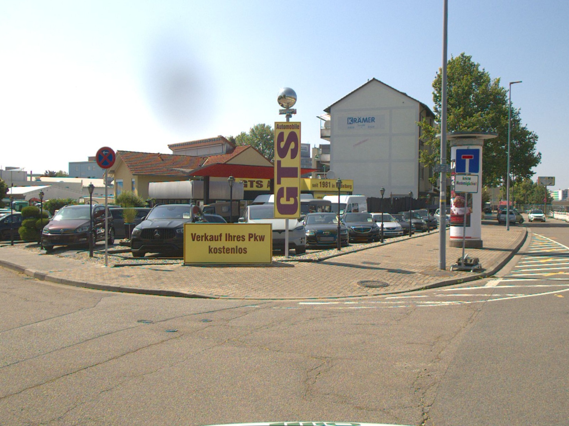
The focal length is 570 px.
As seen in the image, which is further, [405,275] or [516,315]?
[405,275]

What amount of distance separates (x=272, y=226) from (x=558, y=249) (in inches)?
495

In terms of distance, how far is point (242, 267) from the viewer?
14.9 m

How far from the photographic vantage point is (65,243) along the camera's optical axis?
68.7 ft

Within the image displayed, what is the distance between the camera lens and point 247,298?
37.7 ft

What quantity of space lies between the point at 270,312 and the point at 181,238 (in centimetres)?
916

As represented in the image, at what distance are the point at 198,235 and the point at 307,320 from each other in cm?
738

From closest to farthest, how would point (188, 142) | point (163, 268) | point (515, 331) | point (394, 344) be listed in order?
point (394, 344) < point (515, 331) < point (163, 268) < point (188, 142)

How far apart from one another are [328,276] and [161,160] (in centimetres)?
4540

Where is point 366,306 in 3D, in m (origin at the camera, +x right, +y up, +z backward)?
(1.42, -1.54, -9.94)

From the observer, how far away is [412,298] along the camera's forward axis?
36.1 ft

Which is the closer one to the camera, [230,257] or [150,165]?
[230,257]

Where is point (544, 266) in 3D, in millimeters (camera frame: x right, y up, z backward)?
(7474, -1460, -16490)

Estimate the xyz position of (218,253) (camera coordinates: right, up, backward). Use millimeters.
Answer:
(-1789, -1043, -15496)

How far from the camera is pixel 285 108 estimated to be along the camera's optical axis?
52.7 ft

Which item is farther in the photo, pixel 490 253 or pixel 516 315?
pixel 490 253

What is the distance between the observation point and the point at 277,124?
16.2 metres

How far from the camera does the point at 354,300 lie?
10954mm

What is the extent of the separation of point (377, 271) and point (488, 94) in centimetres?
5103

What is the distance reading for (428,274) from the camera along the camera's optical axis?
1386 cm

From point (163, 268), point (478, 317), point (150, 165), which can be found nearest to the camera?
point (478, 317)

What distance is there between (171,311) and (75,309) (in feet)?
5.31

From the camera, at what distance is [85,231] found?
21.3 metres
